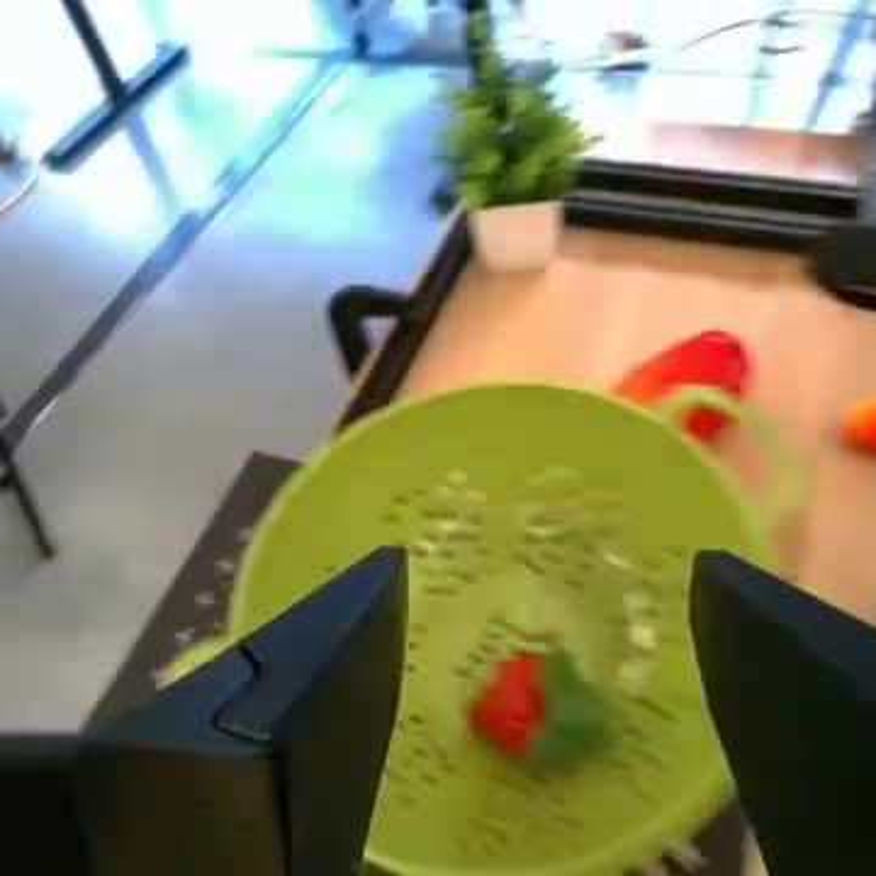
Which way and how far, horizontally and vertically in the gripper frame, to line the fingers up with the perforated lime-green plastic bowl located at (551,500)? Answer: Right: 1.7 centimeters, down: 5.9 centimeters
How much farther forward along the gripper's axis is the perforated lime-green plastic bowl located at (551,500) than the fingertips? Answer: 16.2 centimeters
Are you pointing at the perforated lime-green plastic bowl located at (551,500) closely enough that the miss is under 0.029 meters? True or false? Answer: False
